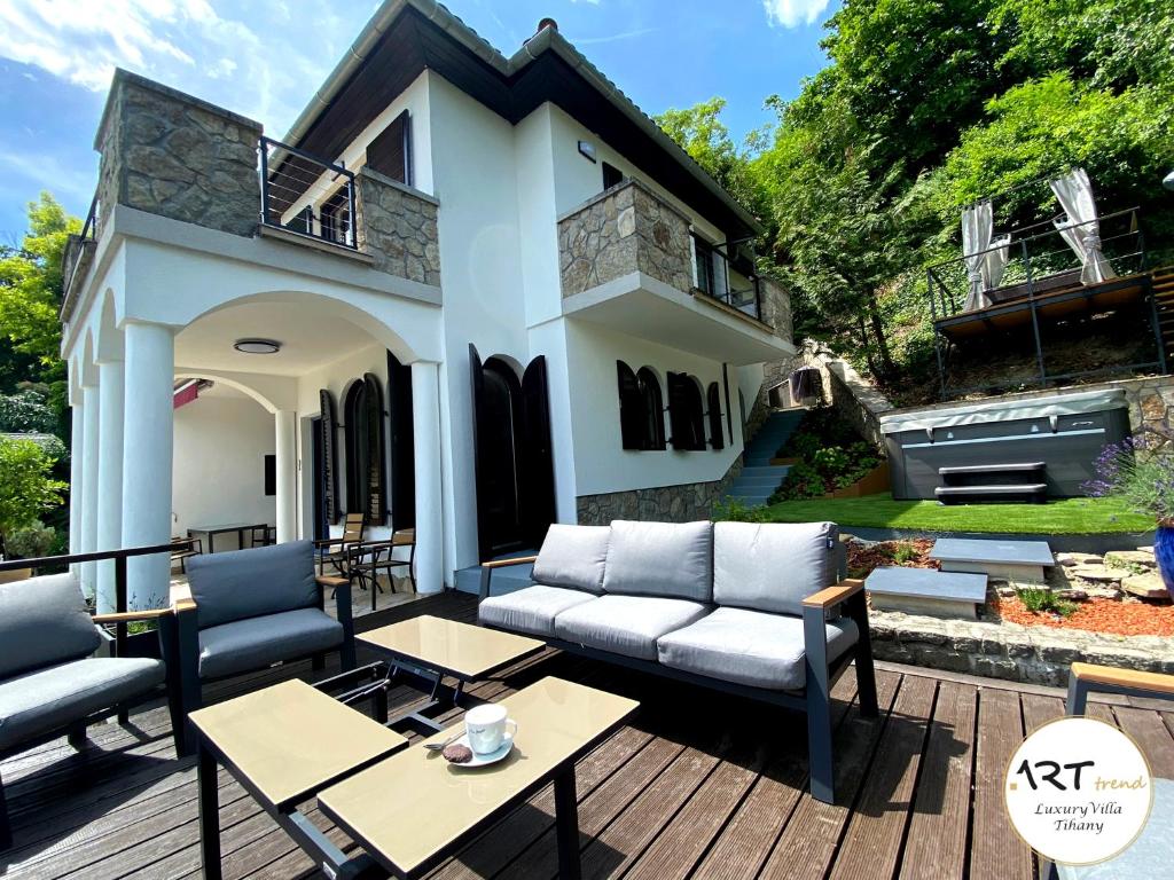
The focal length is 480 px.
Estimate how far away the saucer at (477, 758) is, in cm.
145.6
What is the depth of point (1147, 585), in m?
3.238
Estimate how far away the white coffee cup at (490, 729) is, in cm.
146.9
